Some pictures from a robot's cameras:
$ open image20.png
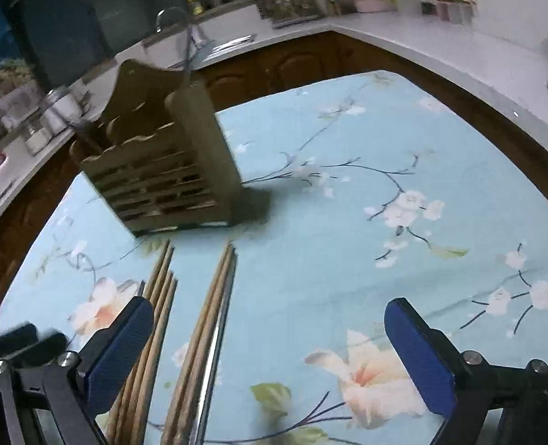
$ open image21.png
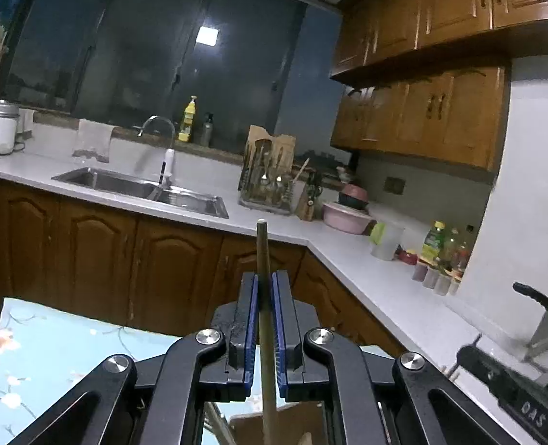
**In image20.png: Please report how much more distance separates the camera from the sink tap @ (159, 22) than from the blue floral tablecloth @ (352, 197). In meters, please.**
0.922 metres farther.

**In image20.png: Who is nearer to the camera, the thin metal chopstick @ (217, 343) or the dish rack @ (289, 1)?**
The closer one is the thin metal chopstick.

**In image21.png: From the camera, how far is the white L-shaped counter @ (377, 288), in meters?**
0.895 metres.

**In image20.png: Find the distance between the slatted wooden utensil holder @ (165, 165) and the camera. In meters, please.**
That's 0.234 metres.

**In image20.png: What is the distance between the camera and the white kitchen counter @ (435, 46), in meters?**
0.400 metres.

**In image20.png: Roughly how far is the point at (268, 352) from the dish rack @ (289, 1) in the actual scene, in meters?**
My estimate is 1.571 metres.

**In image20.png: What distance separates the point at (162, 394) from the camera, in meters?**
I'd say 0.164 metres.

